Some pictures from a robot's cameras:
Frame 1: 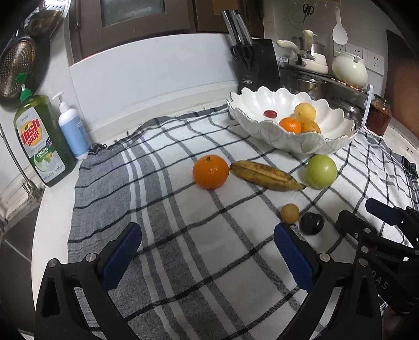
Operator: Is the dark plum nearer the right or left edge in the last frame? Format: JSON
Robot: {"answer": "right"}
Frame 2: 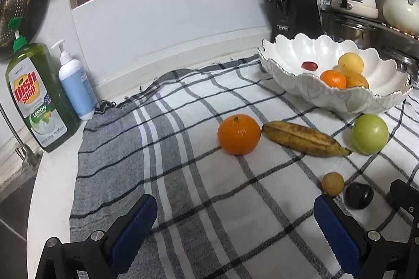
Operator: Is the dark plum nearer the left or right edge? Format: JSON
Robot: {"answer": "right"}
